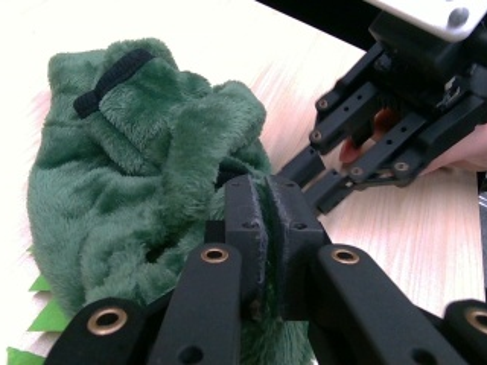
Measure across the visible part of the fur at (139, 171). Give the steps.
Real span ~ 12.7 cm
Edge pixels: (29, 188), (264, 153)
Span in the image = sqrt((264 - 29)**2 + (188 - 153)**2) = 238 px
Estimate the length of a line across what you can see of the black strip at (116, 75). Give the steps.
Real span ~ 5.0 cm
Edge pixels: (78, 112), (143, 51)
Span in the image = sqrt((143 - 78)**2 + (112 - 51)**2) = 89 px
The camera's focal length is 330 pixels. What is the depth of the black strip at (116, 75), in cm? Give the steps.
Distance from the camera = focal length * real span / span in the image = 330 * 5.0 / 89 = 18.5 cm
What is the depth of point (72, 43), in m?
0.27
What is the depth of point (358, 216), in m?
0.23
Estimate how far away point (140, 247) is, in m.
0.14
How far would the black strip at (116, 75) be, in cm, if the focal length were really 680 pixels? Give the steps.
Distance from the camera = focal length * real span / span in the image = 680 * 5.0 / 89 = 38.2 cm
